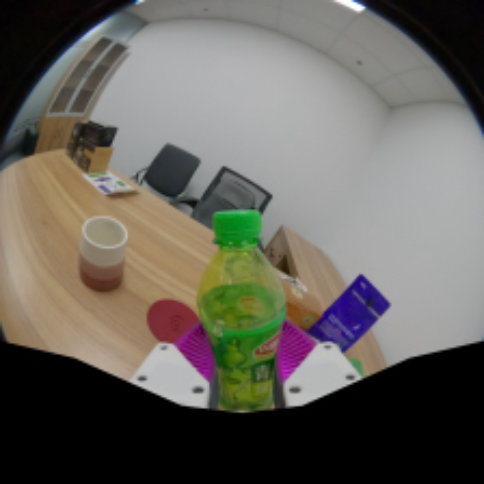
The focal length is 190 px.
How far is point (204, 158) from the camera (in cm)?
151.2
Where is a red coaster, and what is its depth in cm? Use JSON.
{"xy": [169, 320], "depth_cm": 24.7}
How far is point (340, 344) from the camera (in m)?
0.35
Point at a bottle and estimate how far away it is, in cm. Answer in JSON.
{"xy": [240, 299], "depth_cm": 8.9}
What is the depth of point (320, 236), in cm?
169.6
